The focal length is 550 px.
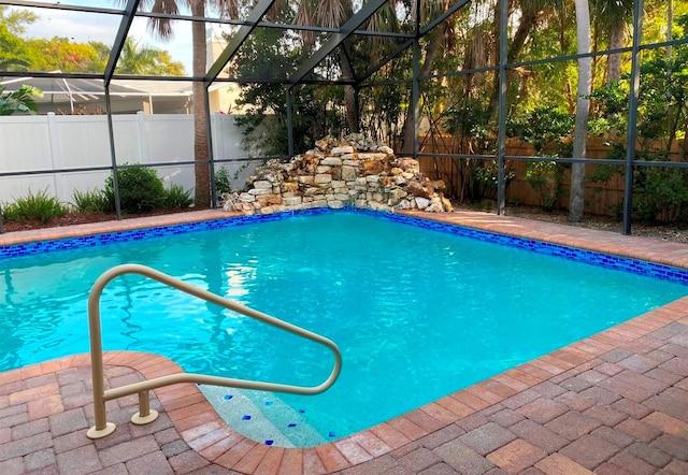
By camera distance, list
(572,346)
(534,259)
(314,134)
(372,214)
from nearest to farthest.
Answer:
(572,346)
(534,259)
(372,214)
(314,134)

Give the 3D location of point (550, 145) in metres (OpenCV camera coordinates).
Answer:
(3.42, -1.52, 9.03)

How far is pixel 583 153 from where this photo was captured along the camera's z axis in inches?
316

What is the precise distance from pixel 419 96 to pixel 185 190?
16.3ft

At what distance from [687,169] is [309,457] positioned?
23.4ft

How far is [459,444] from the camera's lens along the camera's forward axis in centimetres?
252

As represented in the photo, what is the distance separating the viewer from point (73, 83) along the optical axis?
1068 cm

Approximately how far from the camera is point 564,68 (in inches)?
445

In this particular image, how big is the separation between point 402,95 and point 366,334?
307 inches

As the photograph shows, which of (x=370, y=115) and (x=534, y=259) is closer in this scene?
(x=534, y=259)

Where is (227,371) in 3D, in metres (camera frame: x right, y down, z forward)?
(-0.85, 0.98, 4.01)

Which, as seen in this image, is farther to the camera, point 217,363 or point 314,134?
point 314,134

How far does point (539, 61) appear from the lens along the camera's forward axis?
7770 millimetres

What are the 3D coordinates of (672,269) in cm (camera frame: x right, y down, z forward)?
(339, 33, 565)

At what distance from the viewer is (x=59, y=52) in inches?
704

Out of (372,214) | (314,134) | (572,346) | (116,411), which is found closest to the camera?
(116,411)

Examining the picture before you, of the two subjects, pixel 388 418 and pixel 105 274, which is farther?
pixel 388 418

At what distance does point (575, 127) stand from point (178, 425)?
24.1 ft

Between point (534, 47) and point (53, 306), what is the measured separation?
910 cm

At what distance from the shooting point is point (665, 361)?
11.1 feet

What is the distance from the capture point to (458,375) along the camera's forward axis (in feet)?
12.6

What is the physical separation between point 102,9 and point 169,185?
3.76 m

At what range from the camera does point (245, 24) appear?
820 centimetres
